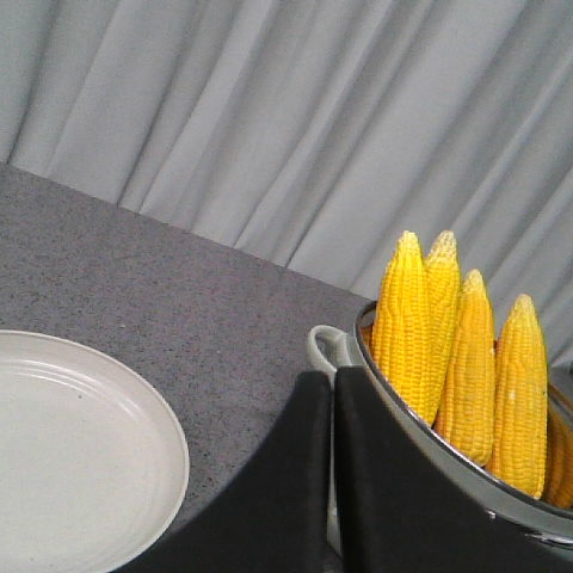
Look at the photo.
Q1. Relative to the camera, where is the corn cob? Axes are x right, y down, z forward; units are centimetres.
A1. (15.2, 16.3, 48.5)

